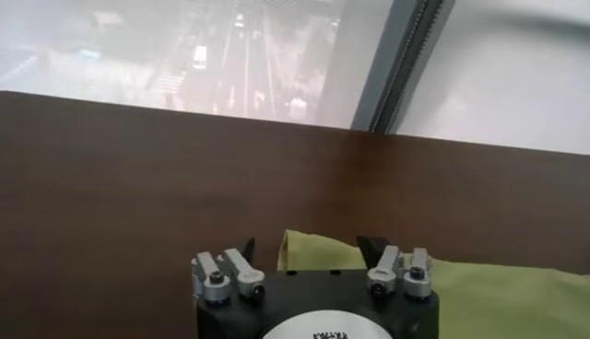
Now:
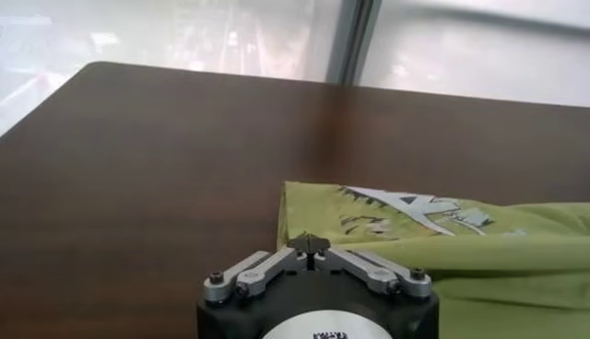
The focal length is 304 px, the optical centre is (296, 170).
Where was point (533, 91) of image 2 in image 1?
out of view
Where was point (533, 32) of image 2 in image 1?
out of view
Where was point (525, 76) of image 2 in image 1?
out of view
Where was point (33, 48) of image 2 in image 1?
out of view
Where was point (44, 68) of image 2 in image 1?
out of view
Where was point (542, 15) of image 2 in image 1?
out of view
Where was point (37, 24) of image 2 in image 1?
out of view
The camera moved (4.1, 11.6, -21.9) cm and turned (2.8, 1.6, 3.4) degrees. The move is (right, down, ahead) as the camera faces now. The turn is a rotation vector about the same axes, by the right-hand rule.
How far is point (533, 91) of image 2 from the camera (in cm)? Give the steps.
In image 1: out of view, so can't triangulate
Depth by eye ≈ 88.7 cm
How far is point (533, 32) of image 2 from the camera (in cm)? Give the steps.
In image 1: out of view, so can't triangulate
Depth by eye ≈ 78.3 cm
